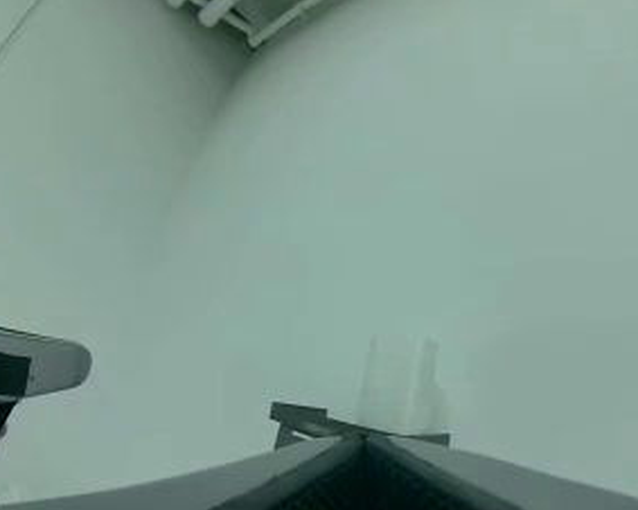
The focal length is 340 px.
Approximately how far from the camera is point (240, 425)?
515mm

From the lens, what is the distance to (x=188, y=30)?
131.3cm

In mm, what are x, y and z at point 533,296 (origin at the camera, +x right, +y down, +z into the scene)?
(220, 42, 307)

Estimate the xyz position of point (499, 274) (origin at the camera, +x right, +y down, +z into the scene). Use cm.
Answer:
(19.9, 2.0, 34.4)

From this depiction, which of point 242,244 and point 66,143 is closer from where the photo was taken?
point 242,244

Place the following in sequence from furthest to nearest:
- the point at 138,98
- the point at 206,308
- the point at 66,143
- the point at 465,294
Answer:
the point at 138,98, the point at 66,143, the point at 206,308, the point at 465,294

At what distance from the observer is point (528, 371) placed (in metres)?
0.280

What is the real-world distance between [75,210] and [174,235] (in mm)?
345

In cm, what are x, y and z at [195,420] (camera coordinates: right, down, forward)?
(-24.5, 31.4, 60.6)

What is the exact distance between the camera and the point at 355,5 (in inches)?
39.24

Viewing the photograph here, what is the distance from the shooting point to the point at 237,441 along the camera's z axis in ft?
1.654

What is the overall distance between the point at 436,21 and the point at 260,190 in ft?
1.852

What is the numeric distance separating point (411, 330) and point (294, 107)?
0.732 metres

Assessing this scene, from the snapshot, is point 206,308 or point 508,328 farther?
point 206,308

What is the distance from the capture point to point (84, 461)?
817mm

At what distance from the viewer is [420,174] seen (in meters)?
0.492

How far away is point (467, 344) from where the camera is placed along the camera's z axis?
0.335m

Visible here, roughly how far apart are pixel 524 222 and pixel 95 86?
4.474ft

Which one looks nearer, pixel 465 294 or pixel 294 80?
pixel 465 294

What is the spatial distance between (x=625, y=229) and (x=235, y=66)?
164.2 centimetres

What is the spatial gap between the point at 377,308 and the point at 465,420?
0.612ft

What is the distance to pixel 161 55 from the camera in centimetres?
123.0

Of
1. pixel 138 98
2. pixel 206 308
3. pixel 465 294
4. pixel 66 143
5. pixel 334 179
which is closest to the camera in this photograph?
pixel 465 294
